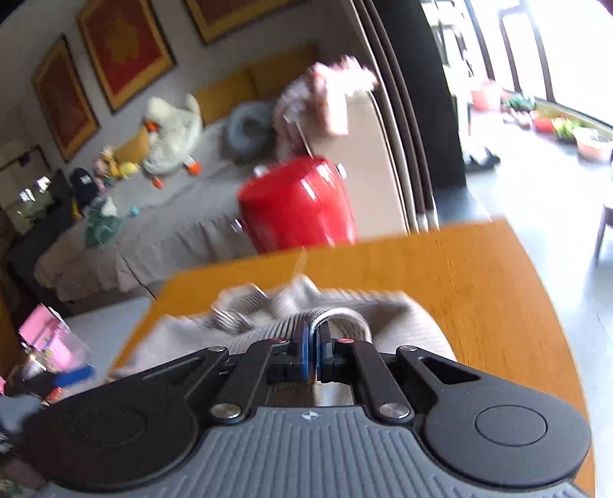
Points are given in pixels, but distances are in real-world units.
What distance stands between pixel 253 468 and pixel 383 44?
108.2 centimetres

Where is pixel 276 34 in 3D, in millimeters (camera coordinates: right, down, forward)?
(-183, -1253, 1228)

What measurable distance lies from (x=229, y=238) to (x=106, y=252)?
0.895m

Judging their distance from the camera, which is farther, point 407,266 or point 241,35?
point 241,35

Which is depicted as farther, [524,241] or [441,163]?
[441,163]

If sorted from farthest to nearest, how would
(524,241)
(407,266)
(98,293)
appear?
(98,293)
(524,241)
(407,266)

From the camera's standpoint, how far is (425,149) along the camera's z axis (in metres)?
1.198

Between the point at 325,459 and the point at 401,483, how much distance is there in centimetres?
1.4

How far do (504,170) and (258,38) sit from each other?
5.367 ft

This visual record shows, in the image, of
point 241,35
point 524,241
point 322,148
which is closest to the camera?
point 322,148

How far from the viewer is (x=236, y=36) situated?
1249mm

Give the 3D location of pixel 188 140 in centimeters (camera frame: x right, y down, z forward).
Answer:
(-69.7, -68.1, 144.2)

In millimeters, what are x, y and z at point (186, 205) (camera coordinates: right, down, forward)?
(-564, -245, 1208)

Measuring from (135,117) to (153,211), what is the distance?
825mm

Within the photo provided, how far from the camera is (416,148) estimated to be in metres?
0.963

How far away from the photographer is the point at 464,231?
0.984ft

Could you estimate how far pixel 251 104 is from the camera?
1.268 metres

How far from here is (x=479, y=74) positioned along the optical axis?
267.3 cm

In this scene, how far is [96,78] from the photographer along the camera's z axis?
1413 millimetres

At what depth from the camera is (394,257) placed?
1.025 feet

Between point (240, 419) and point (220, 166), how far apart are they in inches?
63.56

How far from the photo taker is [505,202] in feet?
3.765
